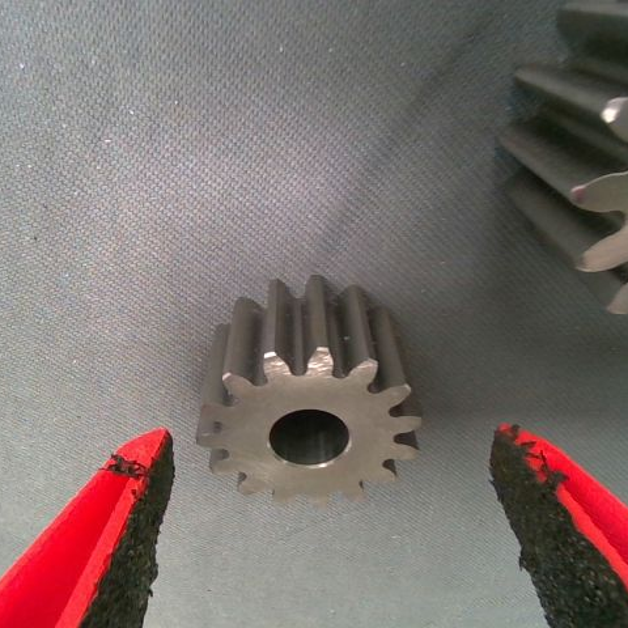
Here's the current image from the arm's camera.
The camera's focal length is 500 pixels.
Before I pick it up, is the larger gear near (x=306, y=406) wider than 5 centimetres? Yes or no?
No.
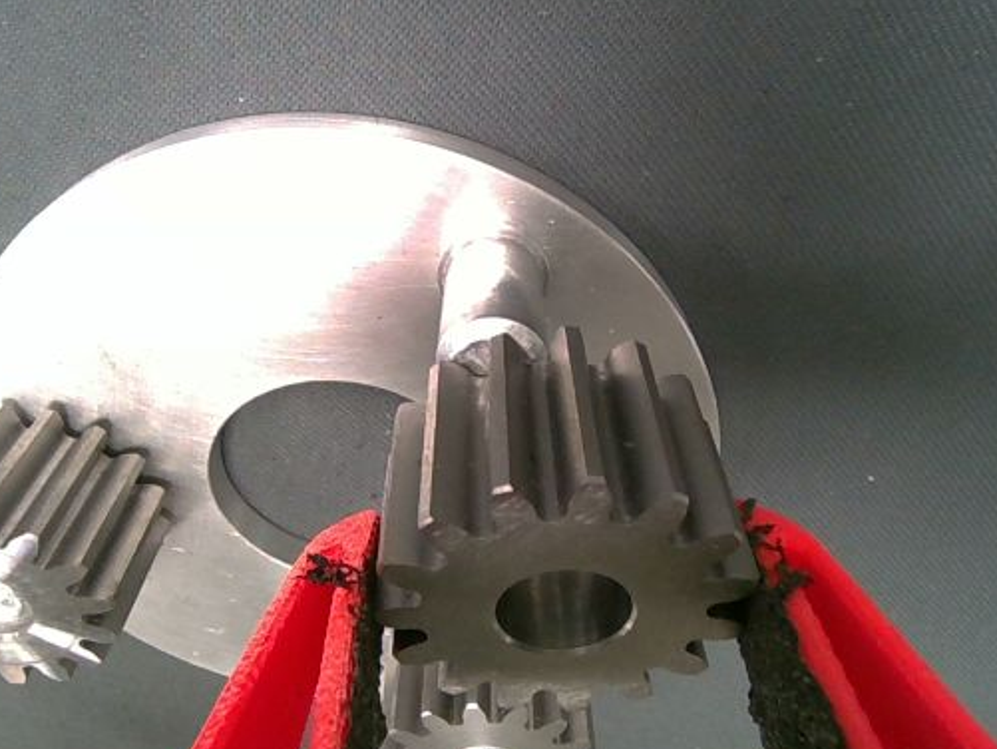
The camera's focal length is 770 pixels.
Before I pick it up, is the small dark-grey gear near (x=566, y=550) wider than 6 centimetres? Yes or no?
No.
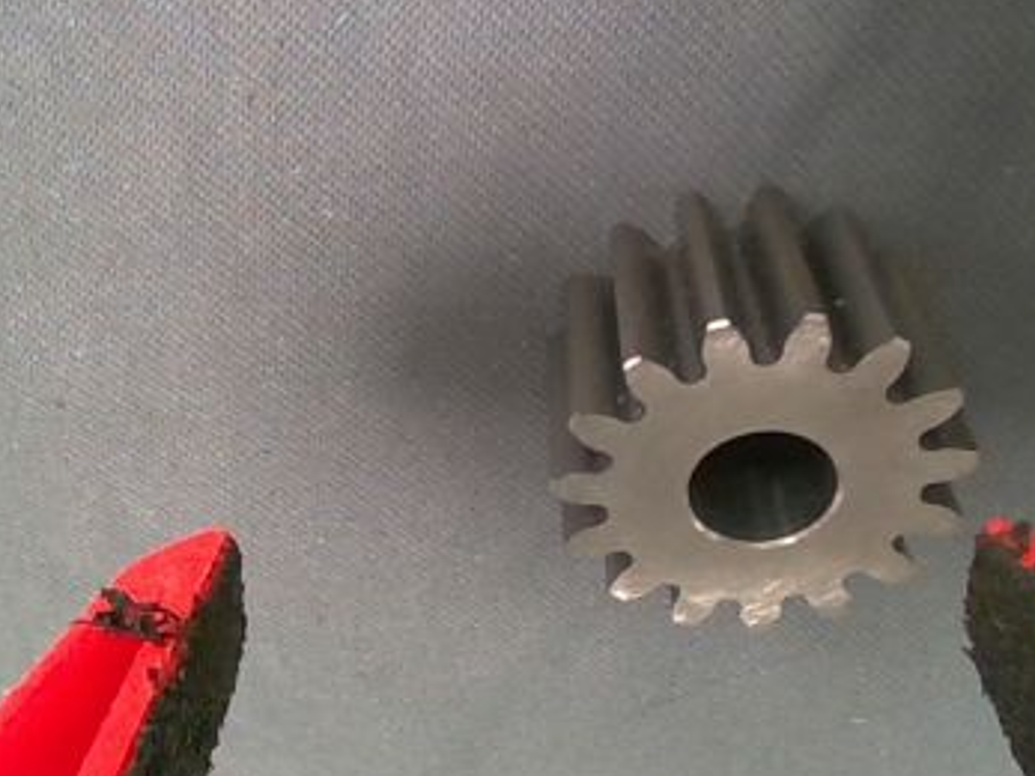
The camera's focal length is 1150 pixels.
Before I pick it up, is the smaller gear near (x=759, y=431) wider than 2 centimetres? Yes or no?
Yes.
